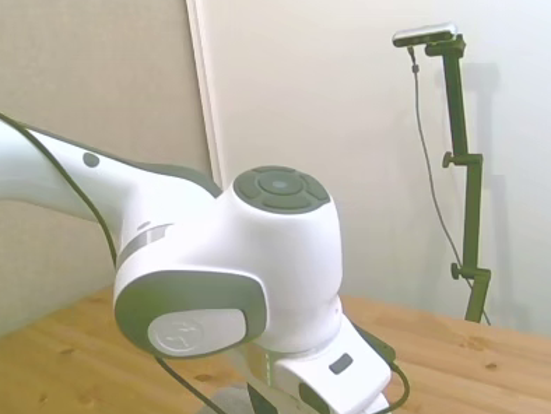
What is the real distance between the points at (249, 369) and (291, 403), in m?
0.06
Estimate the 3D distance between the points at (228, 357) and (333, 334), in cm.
16.2
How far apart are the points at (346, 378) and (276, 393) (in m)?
0.11
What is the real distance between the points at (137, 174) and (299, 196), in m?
0.16
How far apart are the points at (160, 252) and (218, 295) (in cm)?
5.1
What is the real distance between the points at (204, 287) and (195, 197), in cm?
10.3
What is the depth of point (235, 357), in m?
0.55
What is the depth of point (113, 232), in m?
0.48
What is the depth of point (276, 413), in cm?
58.8
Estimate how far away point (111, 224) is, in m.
0.48
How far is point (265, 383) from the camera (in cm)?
52.3
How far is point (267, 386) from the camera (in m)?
0.52
